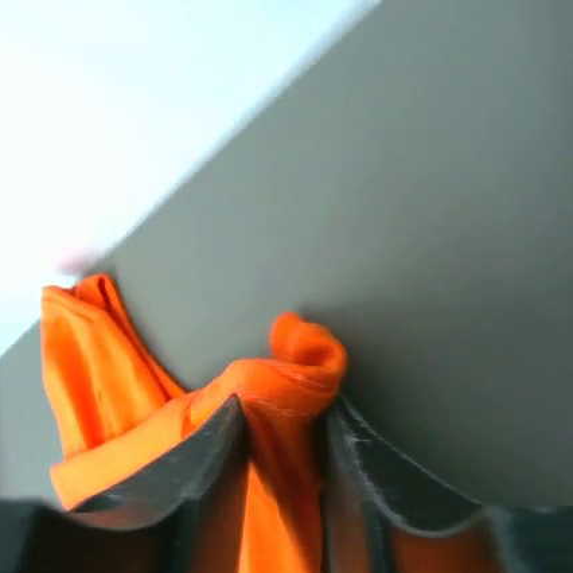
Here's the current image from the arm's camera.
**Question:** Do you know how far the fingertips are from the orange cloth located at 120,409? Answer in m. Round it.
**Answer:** 0.11 meters

